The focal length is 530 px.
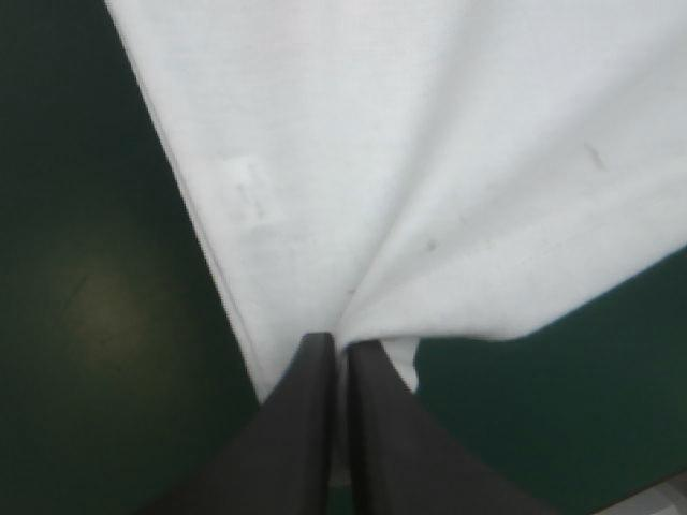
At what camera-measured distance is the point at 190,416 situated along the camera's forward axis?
22.7cm

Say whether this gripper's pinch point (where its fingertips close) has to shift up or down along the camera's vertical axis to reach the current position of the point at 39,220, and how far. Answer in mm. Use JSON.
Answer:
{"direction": "up", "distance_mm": 36}

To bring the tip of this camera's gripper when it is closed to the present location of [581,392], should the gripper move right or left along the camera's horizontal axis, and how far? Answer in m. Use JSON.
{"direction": "right", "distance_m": 0.108}

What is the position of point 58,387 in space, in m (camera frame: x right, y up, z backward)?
(-0.116, -0.065, -0.222)

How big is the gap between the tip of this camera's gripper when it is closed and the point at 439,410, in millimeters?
134

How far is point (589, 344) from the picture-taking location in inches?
9.47

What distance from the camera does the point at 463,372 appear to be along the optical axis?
0.777ft

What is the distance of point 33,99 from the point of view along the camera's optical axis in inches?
8.33

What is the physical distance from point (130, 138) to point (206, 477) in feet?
0.58

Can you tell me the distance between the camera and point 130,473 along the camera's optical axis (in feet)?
0.74

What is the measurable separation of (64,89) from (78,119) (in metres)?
0.01

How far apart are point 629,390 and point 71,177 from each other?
10.21 inches

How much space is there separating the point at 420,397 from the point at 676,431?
0.402ft

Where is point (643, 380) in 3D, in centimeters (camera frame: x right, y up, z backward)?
(13.8, -6.8, -24.4)

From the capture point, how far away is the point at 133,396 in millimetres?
225

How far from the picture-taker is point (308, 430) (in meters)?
0.08

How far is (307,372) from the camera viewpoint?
9.6 cm

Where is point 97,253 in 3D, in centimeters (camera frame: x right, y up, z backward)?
(-9.9, -0.9, -21.8)

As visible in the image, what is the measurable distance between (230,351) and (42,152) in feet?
0.36

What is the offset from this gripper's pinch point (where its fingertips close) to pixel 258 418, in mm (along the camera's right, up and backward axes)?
(-14, 3, 38)

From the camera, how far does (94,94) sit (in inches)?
8.37

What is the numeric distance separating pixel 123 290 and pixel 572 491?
22.0 centimetres
